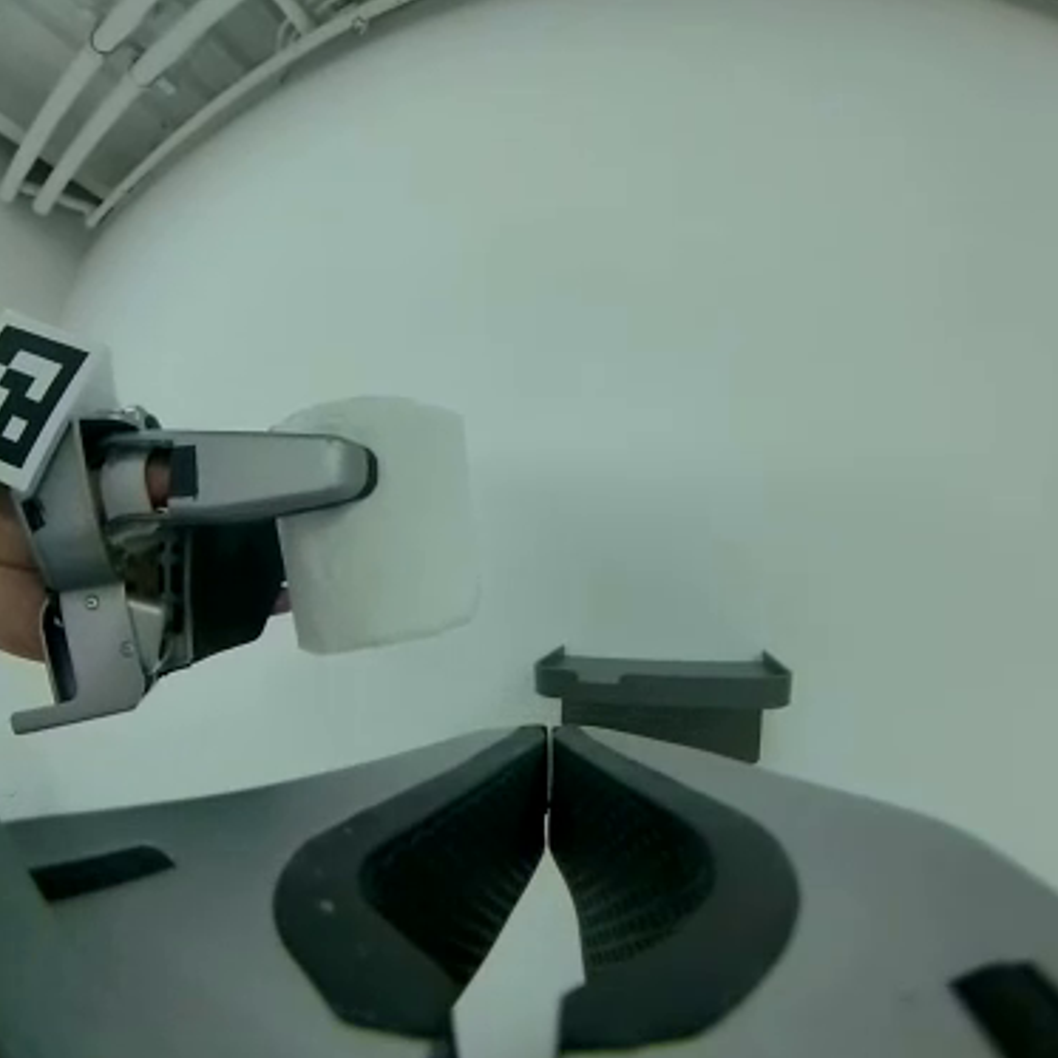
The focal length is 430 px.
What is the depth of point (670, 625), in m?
0.334
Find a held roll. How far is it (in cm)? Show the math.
Location: (387, 523)
Edges: (362, 398), (393, 646)
Size in pixels = √((393 − 362)² + (646 − 398)²) = 250 px
Actual size ≈ 10.8 cm
Distance from the camera = focal length × actual size ÷ size in pixels = 430 × 10.8 ÷ 250 = 18.6 cm
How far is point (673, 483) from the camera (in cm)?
34.9
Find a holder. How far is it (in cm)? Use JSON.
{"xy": [665, 693], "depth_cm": 24.9}
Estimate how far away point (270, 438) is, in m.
0.149
